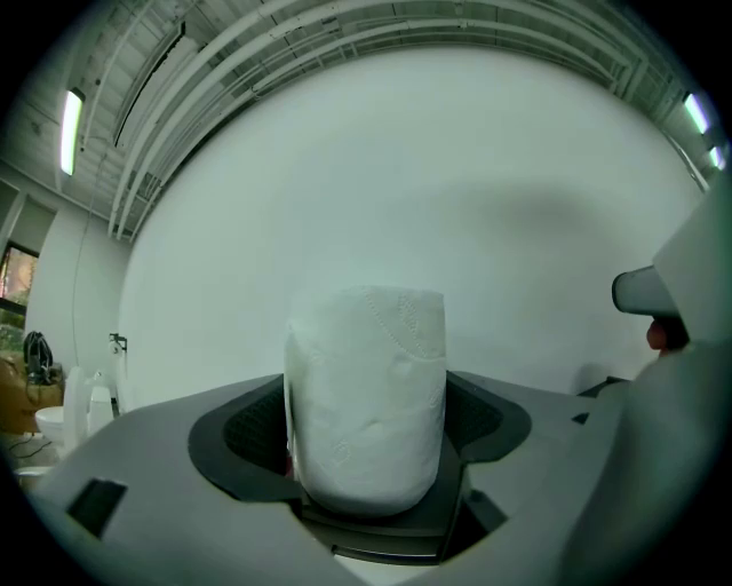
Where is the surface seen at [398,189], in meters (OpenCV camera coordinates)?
(0.040, -0.128, 0.196)

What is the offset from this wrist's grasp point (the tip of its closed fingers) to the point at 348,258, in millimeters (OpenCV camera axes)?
(-29, -91, 83)

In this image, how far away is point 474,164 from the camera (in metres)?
0.177

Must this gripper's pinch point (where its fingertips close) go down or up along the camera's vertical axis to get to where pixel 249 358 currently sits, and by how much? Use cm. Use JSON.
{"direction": "down", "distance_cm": 3.9}

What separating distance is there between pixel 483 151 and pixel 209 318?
516 millimetres

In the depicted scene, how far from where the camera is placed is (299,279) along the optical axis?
20.6 centimetres

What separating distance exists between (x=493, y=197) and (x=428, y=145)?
127 millimetres

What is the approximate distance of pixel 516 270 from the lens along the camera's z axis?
5.61 inches

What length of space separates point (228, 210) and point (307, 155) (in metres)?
0.214

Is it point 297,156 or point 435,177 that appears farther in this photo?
point 297,156

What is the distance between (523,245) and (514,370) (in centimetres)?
12.8

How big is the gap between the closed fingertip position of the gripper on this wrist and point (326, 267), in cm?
13.3

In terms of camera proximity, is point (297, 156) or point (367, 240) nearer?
point (367, 240)

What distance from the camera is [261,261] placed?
23.3 centimetres

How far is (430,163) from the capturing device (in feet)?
0.637

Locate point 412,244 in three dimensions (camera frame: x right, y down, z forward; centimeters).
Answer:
(4.8, -5.0, 17.6)

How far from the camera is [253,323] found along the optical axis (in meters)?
0.213

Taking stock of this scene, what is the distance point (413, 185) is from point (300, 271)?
0.584 feet

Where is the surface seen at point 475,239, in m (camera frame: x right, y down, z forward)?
(0.113, -0.054, 0.159)

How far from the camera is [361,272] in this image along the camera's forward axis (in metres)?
0.184

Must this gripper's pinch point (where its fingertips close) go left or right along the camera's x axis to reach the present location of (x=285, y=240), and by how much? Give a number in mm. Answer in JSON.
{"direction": "left", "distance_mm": 124}

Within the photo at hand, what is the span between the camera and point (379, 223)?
0.193 metres

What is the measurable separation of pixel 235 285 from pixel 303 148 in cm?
29.8

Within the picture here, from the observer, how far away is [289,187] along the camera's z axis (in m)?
0.257

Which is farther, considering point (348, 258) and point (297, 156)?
point (297, 156)
